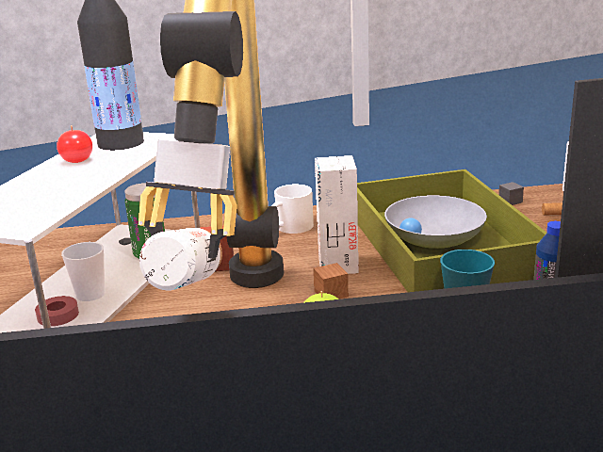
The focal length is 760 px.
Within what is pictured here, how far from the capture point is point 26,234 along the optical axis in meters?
1.075

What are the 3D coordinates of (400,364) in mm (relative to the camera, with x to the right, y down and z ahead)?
(134, 188, 1021)

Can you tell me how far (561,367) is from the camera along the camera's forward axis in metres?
1.054

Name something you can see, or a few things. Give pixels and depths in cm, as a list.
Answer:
- box (337, 212): 133.8 cm
- cube (512, 193): 163.2 cm
- mug (294, 208): 154.1 cm
- cup (86, 269): 129.2 cm

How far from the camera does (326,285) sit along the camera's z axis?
1.287m

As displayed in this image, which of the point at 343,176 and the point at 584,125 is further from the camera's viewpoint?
the point at 343,176

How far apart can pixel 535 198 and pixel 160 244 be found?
106.0 cm

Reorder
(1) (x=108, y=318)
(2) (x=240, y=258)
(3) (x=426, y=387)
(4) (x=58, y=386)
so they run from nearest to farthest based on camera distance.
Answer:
(4) (x=58, y=386) → (3) (x=426, y=387) → (1) (x=108, y=318) → (2) (x=240, y=258)

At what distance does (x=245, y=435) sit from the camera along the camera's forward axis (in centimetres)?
103.9

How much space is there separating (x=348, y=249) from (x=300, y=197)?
0.695 ft

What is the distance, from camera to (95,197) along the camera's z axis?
1.203m

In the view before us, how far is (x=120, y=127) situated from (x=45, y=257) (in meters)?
0.324

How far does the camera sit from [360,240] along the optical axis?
1518 millimetres

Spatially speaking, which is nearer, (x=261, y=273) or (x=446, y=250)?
(x=261, y=273)

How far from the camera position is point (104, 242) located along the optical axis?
154.7 cm

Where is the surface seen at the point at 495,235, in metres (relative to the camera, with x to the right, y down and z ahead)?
(0.384, 0.020, 1.501)

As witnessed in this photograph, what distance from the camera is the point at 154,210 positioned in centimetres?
91.6

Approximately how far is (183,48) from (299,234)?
72.9 centimetres
